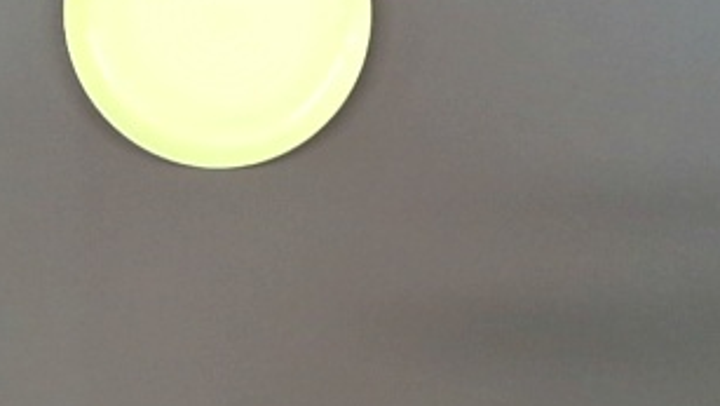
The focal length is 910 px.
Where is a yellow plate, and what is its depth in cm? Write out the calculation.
Position in the image: (219, 3)
Endpoints: (64, 12), (369, 12)
Size in the image = 369 - 64 = 305 px
Real size ≈ 18.4 cm
Depth = focal length * real size / size in the image = 910 * 18.4 / 305 = 54.9 cm
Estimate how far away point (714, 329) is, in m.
0.61
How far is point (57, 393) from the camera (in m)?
0.62
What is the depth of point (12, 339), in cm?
61.1
